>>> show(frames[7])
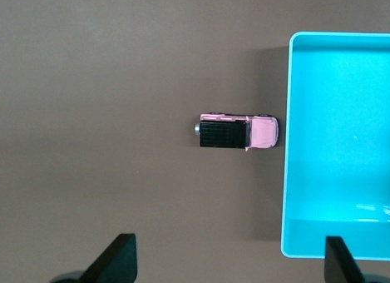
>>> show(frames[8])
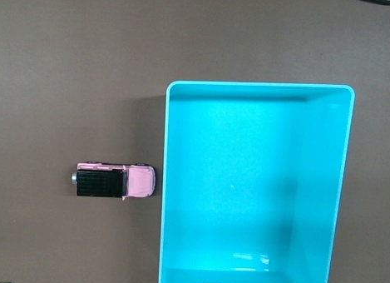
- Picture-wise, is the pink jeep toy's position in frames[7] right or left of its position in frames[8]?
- right
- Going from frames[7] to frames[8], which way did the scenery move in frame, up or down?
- down
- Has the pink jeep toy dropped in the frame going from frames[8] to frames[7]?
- no
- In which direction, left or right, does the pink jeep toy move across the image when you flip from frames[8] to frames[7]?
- right
